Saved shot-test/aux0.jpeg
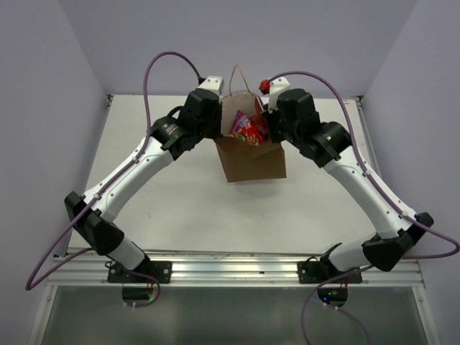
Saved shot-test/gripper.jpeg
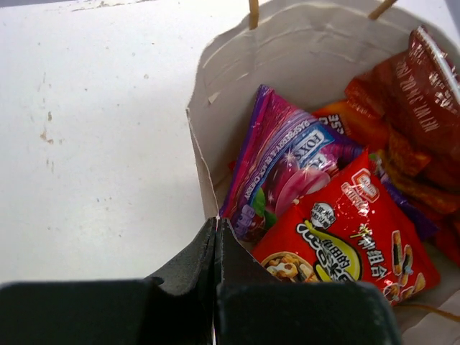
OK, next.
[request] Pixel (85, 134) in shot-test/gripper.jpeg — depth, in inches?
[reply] 17.2in
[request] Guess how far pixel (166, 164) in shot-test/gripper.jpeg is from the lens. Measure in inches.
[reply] 17.5in
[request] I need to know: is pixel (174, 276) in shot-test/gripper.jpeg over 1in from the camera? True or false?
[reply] True
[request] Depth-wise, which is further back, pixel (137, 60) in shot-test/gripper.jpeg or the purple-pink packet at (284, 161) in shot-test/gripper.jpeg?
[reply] Pixel (137, 60) in shot-test/gripper.jpeg
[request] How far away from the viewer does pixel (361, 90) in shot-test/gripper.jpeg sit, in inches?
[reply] 8.1in
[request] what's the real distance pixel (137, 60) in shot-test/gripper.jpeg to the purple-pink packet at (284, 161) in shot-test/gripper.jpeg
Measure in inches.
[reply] 15.0in
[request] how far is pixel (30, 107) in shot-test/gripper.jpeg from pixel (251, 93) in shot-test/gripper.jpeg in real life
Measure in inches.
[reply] 15.6in
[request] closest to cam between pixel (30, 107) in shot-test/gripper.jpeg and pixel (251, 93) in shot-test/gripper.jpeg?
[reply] Pixel (251, 93) in shot-test/gripper.jpeg
